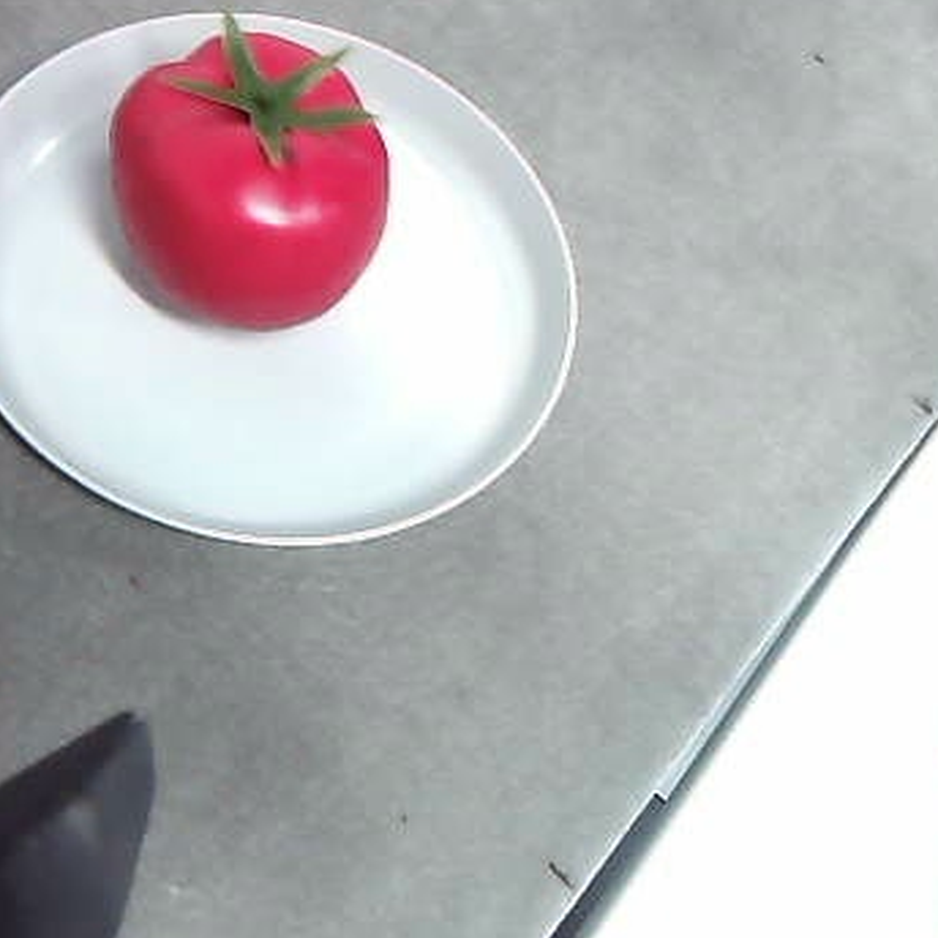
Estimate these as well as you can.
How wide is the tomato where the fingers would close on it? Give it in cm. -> 7.4 cm.
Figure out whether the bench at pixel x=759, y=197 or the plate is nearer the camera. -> The plate.
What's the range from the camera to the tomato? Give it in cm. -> 32.8 cm.
